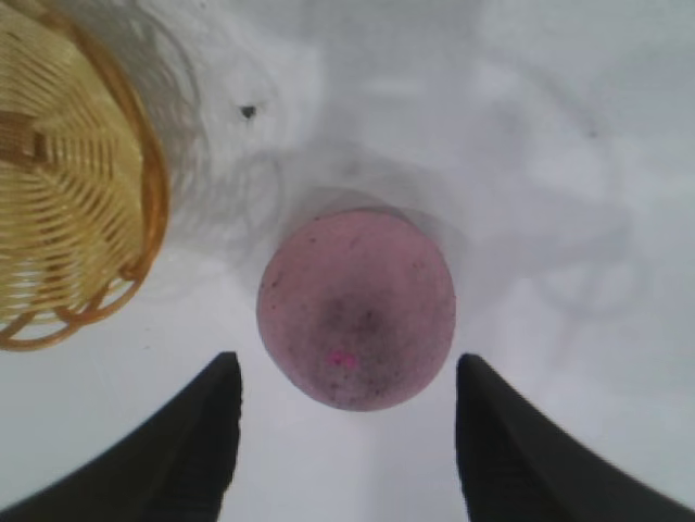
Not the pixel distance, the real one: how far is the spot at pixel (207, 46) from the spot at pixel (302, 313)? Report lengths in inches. approx. 3.3 inches
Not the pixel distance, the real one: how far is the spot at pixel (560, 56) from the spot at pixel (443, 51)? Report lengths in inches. approx. 1.3 inches
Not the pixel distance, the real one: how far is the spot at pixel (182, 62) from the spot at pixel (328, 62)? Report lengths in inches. approx. 1.7 inches
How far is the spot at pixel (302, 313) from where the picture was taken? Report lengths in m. approx. 0.152 meters
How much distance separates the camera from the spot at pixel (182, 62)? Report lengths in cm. approx. 16.9 centimeters
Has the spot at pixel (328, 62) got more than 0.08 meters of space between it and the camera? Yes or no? yes
